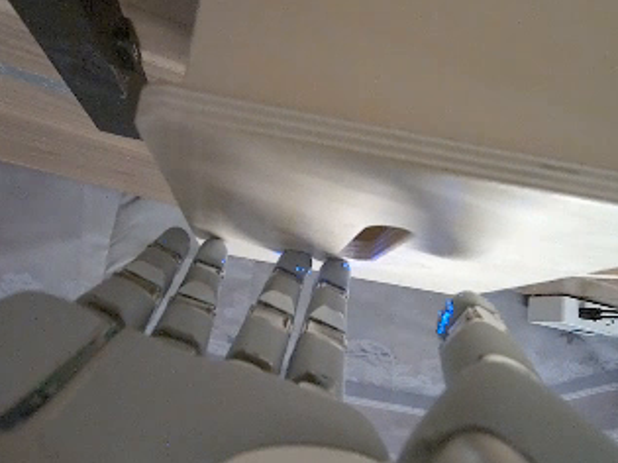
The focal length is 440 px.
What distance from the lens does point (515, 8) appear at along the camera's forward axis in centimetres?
8.1

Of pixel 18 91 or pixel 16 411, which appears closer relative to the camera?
pixel 16 411

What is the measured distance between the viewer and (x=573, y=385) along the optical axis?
77.6cm

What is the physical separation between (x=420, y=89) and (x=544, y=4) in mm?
26

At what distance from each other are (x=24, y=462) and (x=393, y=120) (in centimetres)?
7.0

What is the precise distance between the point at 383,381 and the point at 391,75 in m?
0.639

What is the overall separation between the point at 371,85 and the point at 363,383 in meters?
0.623

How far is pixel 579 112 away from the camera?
0.261 ft

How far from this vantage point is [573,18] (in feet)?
0.270

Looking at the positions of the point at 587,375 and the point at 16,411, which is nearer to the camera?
the point at 16,411

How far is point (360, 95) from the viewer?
7.7cm

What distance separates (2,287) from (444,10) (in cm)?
58.3

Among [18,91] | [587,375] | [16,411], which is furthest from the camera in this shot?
[587,375]

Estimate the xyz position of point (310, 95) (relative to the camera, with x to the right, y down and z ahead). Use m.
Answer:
(0.000, -0.021, 0.076)

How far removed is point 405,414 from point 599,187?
65.5cm

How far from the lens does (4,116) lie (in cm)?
27.6

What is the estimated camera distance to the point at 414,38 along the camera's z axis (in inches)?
3.11

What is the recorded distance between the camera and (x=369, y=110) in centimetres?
7.6

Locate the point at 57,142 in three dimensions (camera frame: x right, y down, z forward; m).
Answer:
(-0.179, -0.058, 0.298)

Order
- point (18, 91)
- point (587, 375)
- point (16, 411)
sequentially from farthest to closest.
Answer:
1. point (587, 375)
2. point (18, 91)
3. point (16, 411)

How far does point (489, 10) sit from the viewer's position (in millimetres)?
81

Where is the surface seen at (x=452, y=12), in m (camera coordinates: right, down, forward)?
(0.024, -0.035, 0.080)
